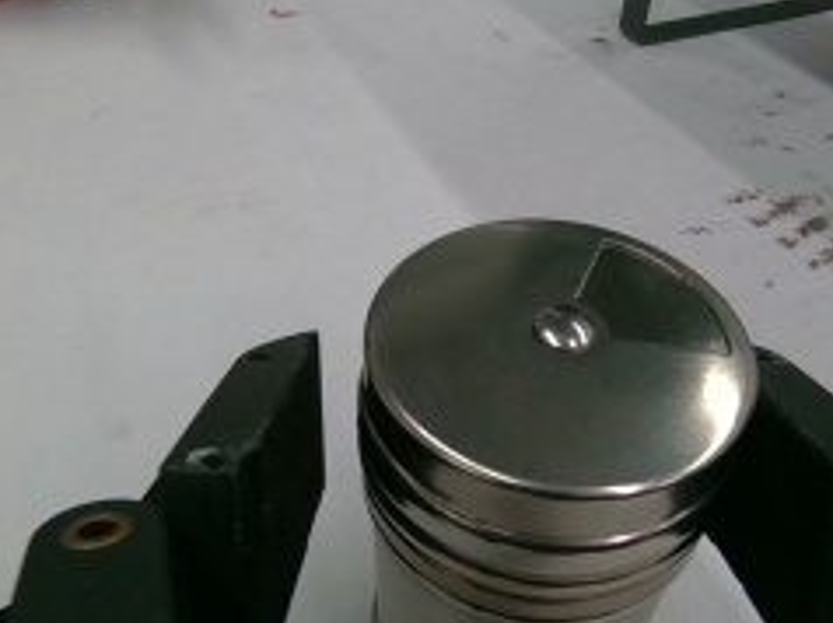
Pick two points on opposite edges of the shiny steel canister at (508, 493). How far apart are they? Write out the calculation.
Actual size ≈ 3.4 cm
Endpoints: (365, 493), (712, 493)
Size in the image = 712 - 365 = 347 px
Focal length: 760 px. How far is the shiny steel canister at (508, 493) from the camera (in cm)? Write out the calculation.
Distance = focal length · actual size / size in the image = 760 · 3.4 / 347 = 7.4 cm
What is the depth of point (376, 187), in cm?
23.6
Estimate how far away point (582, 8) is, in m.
0.341
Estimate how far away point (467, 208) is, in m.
0.230
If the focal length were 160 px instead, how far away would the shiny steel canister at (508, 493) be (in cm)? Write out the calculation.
Distance = focal length · actual size / size in the image = 160 · 3.4 / 347 = 1.6 cm
